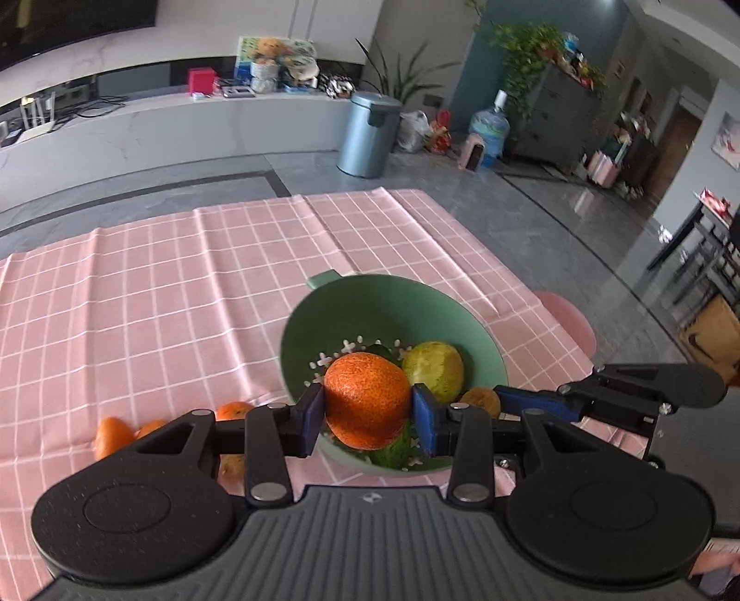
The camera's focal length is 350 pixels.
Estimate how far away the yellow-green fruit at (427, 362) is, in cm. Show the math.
Physical size ≈ 6.1 cm
Edge pixels: (407, 350), (463, 385)
Size in the image = √((463 − 407)² + (385 − 350)²) = 66 px
Distance from the camera = focal length × physical size / size in the image = 350 × 6.1 / 66 = 32.3 cm
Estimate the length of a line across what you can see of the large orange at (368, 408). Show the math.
Physical size ≈ 4.2 cm
Edge pixels: (364, 352), (372, 450)
Size in the image = √((372 − 364)² + (450 − 352)²) = 98 px
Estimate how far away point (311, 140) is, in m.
1.633
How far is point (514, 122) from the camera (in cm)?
223.1
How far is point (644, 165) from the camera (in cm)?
364.4
